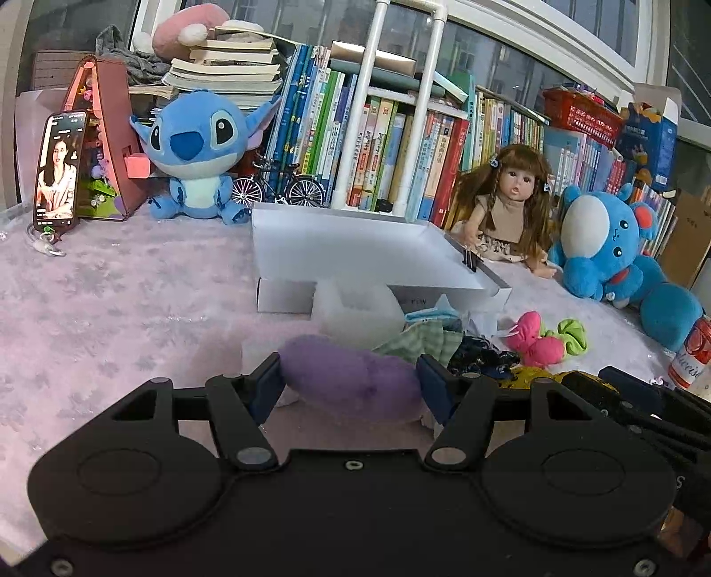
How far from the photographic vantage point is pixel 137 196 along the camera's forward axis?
16.43 inches

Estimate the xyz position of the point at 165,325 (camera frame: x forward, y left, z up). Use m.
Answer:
(0.240, 0.154, -0.037)

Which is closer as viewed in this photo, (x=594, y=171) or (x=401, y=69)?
(x=401, y=69)

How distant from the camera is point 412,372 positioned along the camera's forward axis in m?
0.137

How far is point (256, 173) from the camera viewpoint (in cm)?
50.2

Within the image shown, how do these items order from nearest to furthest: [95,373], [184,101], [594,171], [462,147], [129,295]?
[95,373]
[129,295]
[184,101]
[462,147]
[594,171]

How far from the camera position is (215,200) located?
425 millimetres

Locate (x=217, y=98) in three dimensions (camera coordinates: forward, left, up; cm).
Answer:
(36.7, 18.1, 24.1)

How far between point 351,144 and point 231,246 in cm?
27.0

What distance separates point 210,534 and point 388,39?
0.926 metres

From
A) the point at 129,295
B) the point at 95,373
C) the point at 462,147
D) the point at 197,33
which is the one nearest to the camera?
the point at 95,373

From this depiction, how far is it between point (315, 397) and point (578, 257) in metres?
0.571

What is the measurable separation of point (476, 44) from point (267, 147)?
0.653 metres

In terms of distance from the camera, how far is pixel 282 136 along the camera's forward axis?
1.688 feet

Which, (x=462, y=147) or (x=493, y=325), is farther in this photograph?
(x=462, y=147)

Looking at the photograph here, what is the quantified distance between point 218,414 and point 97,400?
16.4 cm

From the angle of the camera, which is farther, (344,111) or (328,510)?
(344,111)

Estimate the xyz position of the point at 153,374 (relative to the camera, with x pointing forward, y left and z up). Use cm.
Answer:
(19.5, 13.9, -6.6)

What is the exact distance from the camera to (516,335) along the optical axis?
0.301 meters

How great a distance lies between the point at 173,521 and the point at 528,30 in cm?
98.7

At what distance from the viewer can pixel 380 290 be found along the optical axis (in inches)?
10.30

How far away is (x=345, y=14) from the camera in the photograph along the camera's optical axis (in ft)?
2.099

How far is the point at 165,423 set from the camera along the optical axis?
6.6 centimetres
